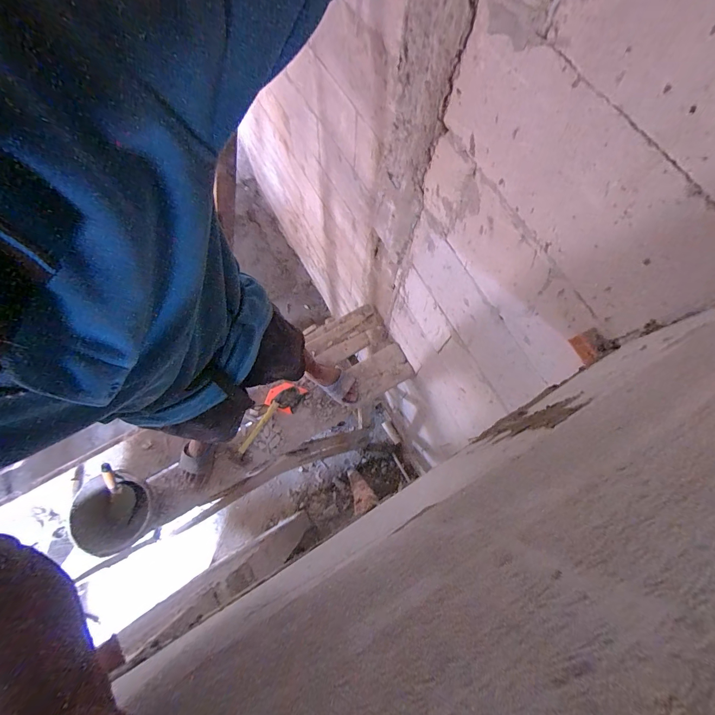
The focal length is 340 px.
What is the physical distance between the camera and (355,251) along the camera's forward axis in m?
1.548

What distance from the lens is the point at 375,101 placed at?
86.3 cm

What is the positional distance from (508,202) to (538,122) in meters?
0.125

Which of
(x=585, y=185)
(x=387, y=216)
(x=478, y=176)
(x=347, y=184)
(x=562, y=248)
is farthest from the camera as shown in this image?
(x=347, y=184)

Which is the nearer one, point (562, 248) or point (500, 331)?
point (562, 248)

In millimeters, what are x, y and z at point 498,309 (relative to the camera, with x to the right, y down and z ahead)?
(314, -107, 751)

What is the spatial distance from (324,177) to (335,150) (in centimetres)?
27.4

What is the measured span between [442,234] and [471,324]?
236mm

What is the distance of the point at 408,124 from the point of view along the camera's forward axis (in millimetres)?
729

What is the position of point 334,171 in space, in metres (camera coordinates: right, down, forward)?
(-0.090, -0.747, 1.357)

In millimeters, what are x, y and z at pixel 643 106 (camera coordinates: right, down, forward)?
(309, -271, 364)

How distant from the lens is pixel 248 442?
4.472 feet

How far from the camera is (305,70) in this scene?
1169mm

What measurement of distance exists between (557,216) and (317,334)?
1133 mm

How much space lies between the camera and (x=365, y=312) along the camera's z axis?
1609 millimetres

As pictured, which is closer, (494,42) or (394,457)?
(494,42)

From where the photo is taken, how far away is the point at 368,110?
92.0 centimetres

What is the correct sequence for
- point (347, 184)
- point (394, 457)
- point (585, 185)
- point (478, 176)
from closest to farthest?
1. point (585, 185)
2. point (478, 176)
3. point (347, 184)
4. point (394, 457)

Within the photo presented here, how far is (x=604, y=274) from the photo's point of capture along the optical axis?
0.484m

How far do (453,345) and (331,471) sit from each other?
5.990 ft

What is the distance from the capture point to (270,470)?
1.392 metres

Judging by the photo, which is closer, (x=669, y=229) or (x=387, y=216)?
(x=669, y=229)

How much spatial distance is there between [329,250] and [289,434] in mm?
1122
